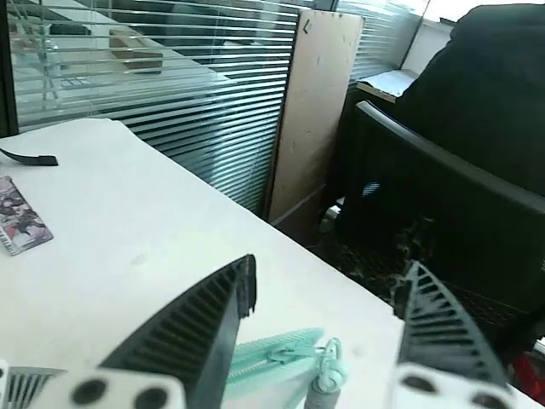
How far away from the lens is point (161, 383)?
0.238 feet

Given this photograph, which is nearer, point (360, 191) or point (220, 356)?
point (220, 356)

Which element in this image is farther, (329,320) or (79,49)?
(79,49)

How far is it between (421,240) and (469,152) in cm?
17.3

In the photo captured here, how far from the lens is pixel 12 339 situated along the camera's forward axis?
37.8 centimetres

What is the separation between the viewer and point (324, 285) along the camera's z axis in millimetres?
536

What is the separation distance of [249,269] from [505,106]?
2.063 ft

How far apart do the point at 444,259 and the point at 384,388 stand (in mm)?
334

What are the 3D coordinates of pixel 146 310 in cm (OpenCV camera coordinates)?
(-15.3, 12.1, 44.0)

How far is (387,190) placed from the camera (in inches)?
27.09

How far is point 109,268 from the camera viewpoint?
474 millimetres

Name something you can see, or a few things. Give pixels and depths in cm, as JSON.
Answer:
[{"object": "small printed card", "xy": [19, 220], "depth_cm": 48.1}, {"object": "black strip", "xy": [30, 158], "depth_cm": 58.8}]

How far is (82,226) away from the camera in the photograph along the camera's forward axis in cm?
51.7

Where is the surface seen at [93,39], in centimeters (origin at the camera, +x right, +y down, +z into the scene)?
(-35.3, -31.2, 72.8)

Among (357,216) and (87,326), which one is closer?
(87,326)

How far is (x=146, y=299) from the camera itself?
45.0cm

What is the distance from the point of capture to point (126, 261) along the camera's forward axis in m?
0.49

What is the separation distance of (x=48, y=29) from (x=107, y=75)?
0.453 ft
